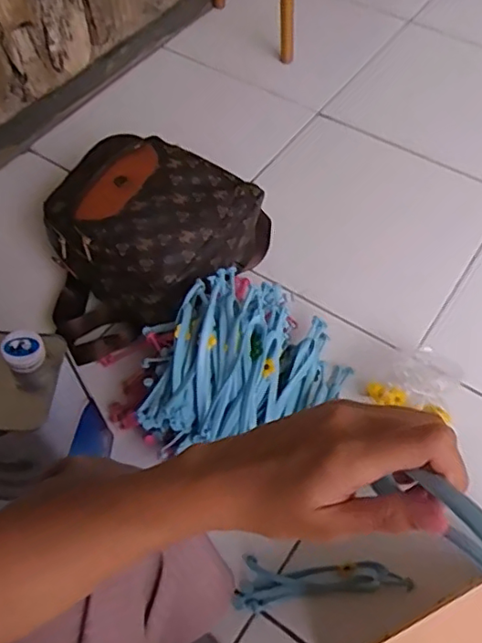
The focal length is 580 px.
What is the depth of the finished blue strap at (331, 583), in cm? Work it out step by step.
Edge pixels: (243, 581), (412, 589)
True size ≈ 19.6 cm
Apparent size = √((412 - 243)² + (589 - 581)²) = 169 px
Distance = focal length · true size / apparent size = 580 · 19.6 / 169 = 67.3 cm
